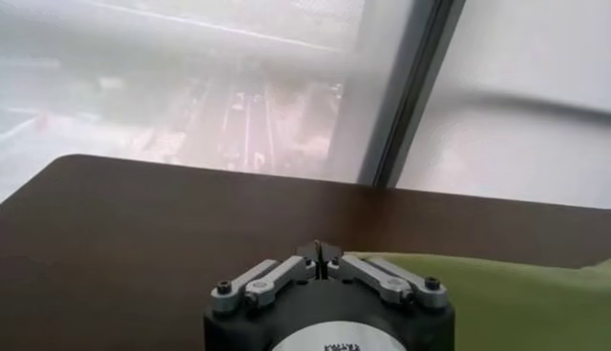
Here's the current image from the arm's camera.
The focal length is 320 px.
Tell me the depth offset from point (542, 255) to point (583, 112). 28.9 centimeters
Which is closest to the camera between point (18, 216) and point (310, 159)? point (18, 216)
Point (58, 230) is how far from the camera? 30.8 centimeters
When you look at this picture and think about how far things are from the camera, which would you say is nearer, point (86, 318) or point (569, 71)? point (86, 318)
Between point (583, 112) and point (542, 255), how far is it? 49.8 centimeters
Distance of point (569, 71) relative to point (86, 318)? 90.4 centimeters
